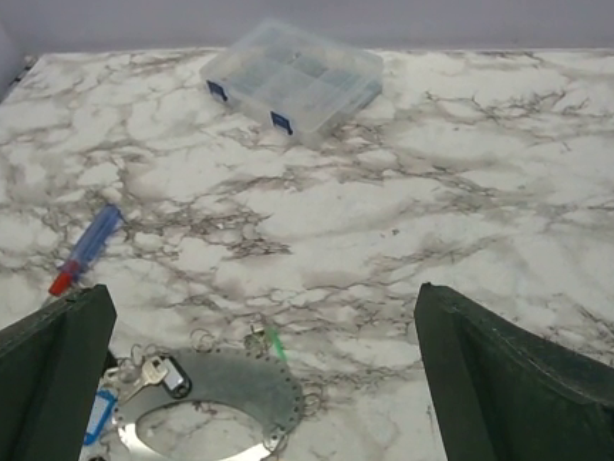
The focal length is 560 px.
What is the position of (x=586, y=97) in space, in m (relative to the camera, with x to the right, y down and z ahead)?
(0.299, -0.143, 0.607)

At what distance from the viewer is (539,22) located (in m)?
0.66

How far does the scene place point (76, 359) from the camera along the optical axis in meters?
0.12

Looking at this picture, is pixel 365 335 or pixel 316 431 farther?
pixel 365 335

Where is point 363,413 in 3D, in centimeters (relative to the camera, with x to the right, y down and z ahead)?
(4.4, 14.6, 44.6)

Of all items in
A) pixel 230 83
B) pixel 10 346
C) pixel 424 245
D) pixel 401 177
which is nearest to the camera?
pixel 10 346

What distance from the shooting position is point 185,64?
0.80m

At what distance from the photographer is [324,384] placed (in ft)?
1.53

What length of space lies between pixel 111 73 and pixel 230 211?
0.37m

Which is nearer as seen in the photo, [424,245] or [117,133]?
[424,245]

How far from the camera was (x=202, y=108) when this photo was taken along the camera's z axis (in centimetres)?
72.9

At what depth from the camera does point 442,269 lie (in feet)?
1.68

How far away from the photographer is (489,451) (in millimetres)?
99

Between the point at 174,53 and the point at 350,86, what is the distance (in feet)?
1.06

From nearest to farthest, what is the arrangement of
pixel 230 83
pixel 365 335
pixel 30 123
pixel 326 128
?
pixel 365 335 → pixel 326 128 → pixel 230 83 → pixel 30 123

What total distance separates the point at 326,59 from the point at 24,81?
0.51 m

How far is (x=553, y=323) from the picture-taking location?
1.515 feet

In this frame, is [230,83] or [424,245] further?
[230,83]

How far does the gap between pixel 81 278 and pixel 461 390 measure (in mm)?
550

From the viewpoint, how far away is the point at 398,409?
443 mm

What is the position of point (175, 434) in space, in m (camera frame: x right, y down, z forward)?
(-0.111, 0.172, 0.464)

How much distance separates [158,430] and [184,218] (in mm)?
235

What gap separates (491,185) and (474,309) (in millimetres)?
467
